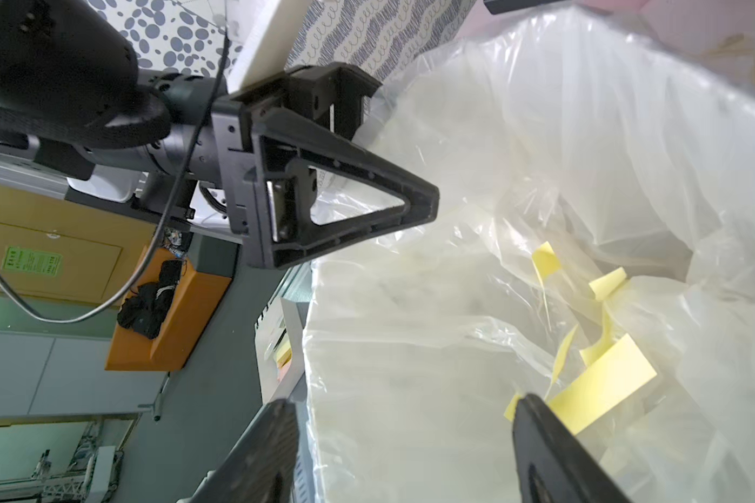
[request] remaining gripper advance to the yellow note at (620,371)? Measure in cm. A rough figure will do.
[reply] 6cm
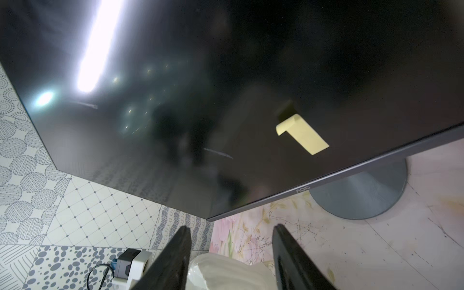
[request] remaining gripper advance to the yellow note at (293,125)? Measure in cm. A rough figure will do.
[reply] 8cm
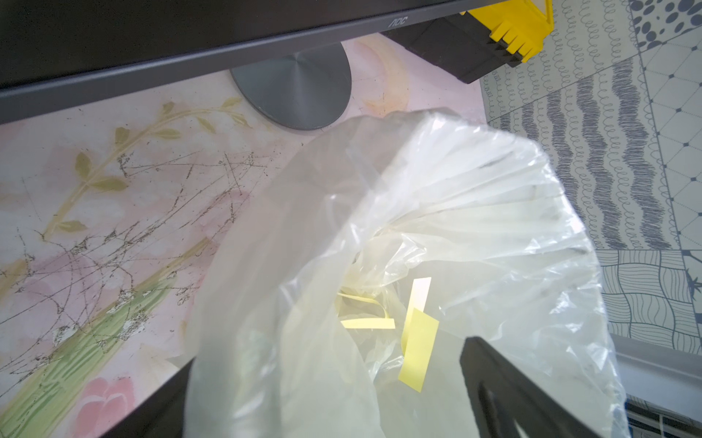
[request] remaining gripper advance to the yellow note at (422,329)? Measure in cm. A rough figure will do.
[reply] 9cm
